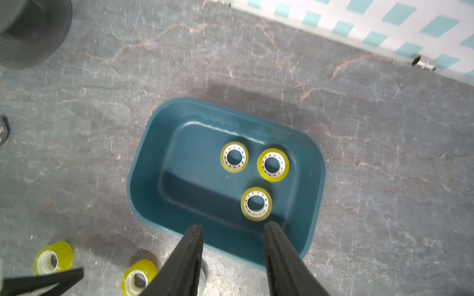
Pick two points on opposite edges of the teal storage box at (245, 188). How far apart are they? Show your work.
True size ≈ 25.2 cm
Endpoints: (135, 154), (318, 211)
Apparent size = √((318 - 135)² + (211 - 154)²) = 192 px
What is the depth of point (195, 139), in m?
0.283
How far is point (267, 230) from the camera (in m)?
0.091
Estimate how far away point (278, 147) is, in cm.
27.0
